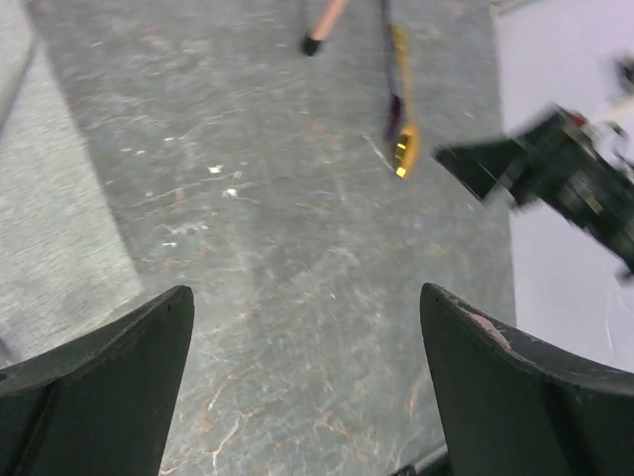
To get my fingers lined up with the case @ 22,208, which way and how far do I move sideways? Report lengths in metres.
left 0.183 metres
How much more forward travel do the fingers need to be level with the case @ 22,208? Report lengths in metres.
0.110 metres
